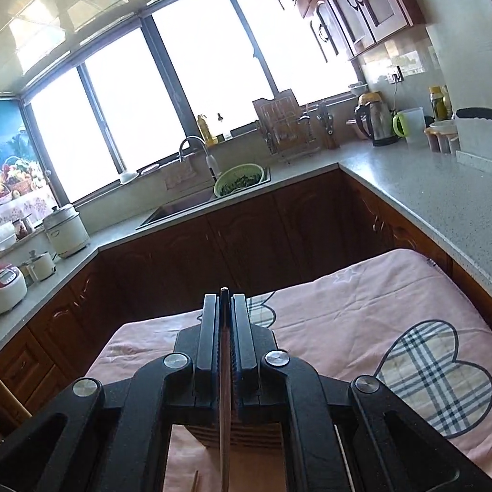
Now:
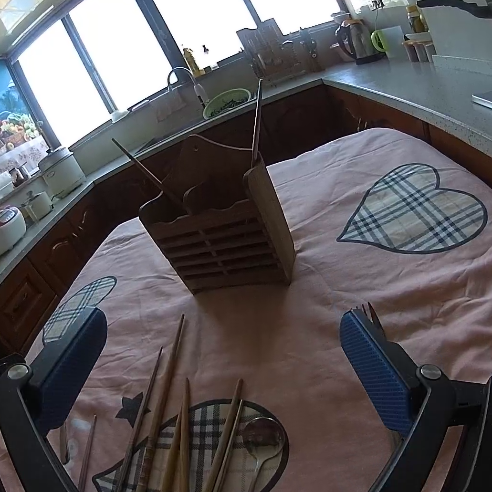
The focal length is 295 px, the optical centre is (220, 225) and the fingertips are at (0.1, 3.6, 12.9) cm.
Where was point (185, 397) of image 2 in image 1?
out of view
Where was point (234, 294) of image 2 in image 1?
[244, 457]
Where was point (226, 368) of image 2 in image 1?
out of view
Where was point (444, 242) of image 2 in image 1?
[448, 430]
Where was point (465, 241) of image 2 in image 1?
[467, 429]
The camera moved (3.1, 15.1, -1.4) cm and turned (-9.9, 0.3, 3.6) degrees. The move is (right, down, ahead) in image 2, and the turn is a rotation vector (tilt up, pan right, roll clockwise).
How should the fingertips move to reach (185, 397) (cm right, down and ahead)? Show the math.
In image 1: out of view, so can't triangulate
Depth by eye ~ 23.1 cm
Right of the camera ~ -3.2 cm
Down from the camera ~ 15.5 cm
From the fingertips = (right, down, depth) - fingertips = (-3.2, 15.5, 23.1) - (0.1, 3.6, 12.9) = (-3.3, 11.9, 10.2) cm
Between the fingers? no
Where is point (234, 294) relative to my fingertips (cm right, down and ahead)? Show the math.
In image 1: (244, 457)
Lens distortion: too large to triangulate
Depth by eye ~ 33.0 cm
Right of the camera ~ 1.5 cm
Down from the camera ~ 7.9 cm
From the fingertips = (right, down, depth) - fingertips = (1.5, 7.9, 33.0) - (0.1, 3.6, 12.9) = (1.4, 4.3, 20.1) cm
Between the fingers? no
